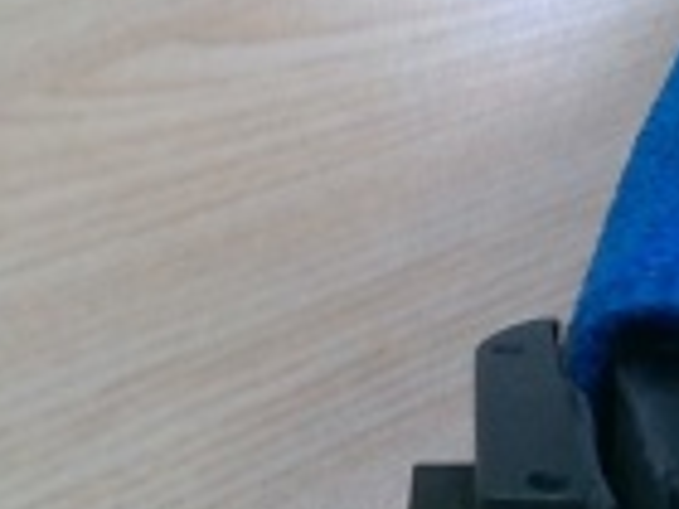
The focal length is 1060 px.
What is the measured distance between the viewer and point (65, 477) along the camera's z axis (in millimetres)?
139

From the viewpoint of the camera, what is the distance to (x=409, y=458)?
13.5 cm

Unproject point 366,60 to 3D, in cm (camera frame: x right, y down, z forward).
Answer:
(0.5, -3.2, 18.1)

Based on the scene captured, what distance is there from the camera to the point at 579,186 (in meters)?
0.160

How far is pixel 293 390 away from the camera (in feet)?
0.469

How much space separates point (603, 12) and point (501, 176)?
1.66 inches

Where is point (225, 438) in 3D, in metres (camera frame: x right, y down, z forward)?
(-0.015, 0.024, 0.140)

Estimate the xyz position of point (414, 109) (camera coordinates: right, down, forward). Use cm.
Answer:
(1.3, -2.3, 17.3)

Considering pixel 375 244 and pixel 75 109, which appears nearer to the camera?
pixel 375 244

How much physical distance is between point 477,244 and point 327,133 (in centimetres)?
3.3

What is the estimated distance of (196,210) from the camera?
0.539 ft

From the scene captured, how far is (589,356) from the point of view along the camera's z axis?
0.099 metres

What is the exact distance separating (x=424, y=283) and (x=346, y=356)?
0.016m

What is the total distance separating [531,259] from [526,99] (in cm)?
3.3

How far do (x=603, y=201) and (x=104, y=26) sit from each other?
9.2 cm

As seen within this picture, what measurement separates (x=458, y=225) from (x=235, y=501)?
53 mm

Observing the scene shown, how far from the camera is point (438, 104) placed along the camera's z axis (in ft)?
0.568

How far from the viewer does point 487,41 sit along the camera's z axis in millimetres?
181

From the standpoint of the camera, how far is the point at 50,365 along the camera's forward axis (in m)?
0.150
